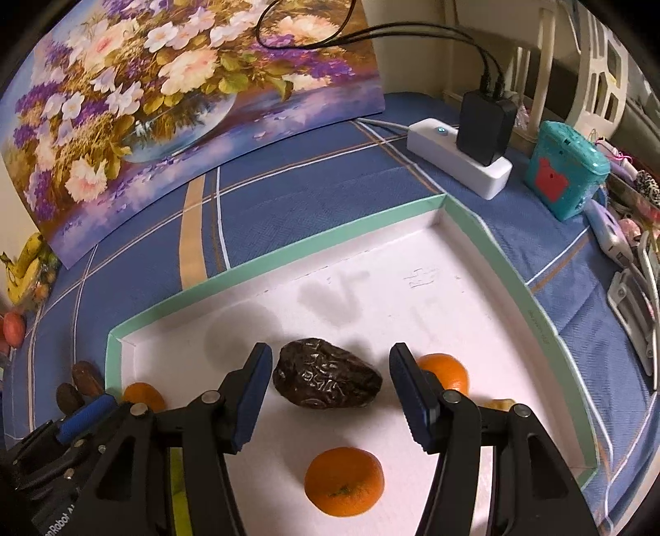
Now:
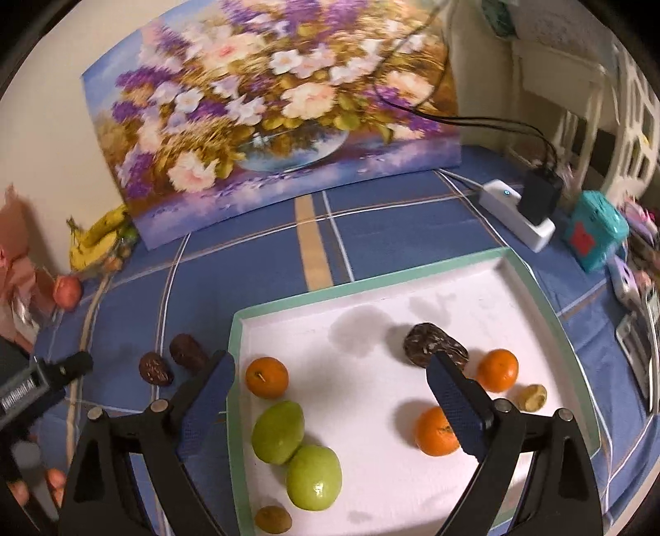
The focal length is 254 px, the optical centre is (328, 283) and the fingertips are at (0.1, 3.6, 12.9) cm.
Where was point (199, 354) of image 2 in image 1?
[93, 382]
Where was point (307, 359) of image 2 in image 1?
[184, 379]
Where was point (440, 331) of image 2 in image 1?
[328, 348]
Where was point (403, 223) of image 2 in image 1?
[303, 186]
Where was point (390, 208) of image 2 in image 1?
[289, 170]
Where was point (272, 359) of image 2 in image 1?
[143, 384]
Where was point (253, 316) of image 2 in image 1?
[130, 332]
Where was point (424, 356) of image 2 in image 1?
[297, 394]
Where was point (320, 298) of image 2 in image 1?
[190, 300]
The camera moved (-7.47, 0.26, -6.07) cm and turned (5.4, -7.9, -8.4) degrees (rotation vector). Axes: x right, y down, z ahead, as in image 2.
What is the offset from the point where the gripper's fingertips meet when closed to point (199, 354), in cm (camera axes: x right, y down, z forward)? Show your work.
Match in image 1: (93, 382)
Lens distortion: too large to triangulate
Depth by eye ≈ 22.2 cm
Right of the camera ≈ -12.9 cm
Down from the camera ≈ 7.0 cm
Offset = (right, down, depth) - fingertips = (-12.9, 7.0, 22.2) - (0.1, 3.6, 12.9) = (-13.0, 3.4, 9.3) cm
If I closed now, would that point be between the fingertips? no
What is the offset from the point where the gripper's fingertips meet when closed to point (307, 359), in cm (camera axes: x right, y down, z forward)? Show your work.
Match in image 1: (184, 379)
Lens distortion: too large to triangulate
Depth by eye ≈ 21.9 cm
Right of the camera ≈ -1.9 cm
Down from the camera ≈ 6.8 cm
Offset = (right, down, depth) - fingertips = (-1.9, 6.8, 21.9) - (0.1, 3.6, 12.9) = (-2.0, 3.2, 9.0) cm
If I closed now, would that point be between the fingertips? no
